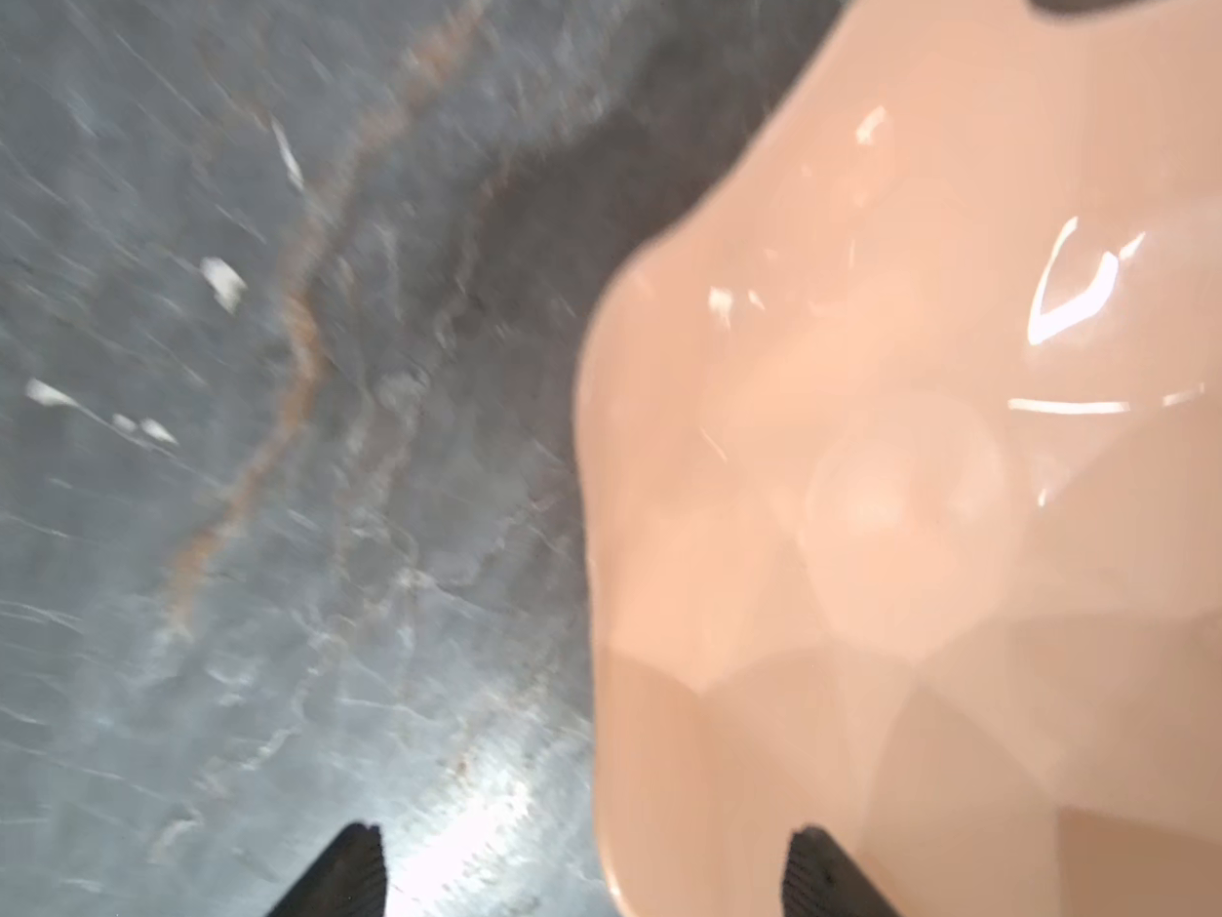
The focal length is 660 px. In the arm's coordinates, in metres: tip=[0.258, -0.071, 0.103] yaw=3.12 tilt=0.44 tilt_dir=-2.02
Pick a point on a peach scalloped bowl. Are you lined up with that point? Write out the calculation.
Peach scalloped bowl: pixel (1015, 393)
Going straight down, the gripper lands at: (516, 645)
Error right in the image ~ 0.159 m
Error up in the image ~ 0.068 m
Image right, in the arm's axes = (cos(yaw), sin(yaw)) = (cos(3.12), sin(3.12)) = (-1.000, 0.022)
Image up, in the arm's axes = (-sin(yaw), cos(yaw)) = (-0.022, -1.000)
Move = error right * image right + error up * image up = 0.159 * (-1.000, 0.022) + 0.068 * (-0.022, -1.000) = (-0.160, -0.065) m
Goal = tip + move = (0.258, -0.071) + (-0.160, -0.065) = (0.098, -0.136) m
Distance to move = sqrt((-0.160)**2 + (-0.065)**2) = 0.173 m
Lined up (within 0.02 m)? 0.173 >= 0.02, so no
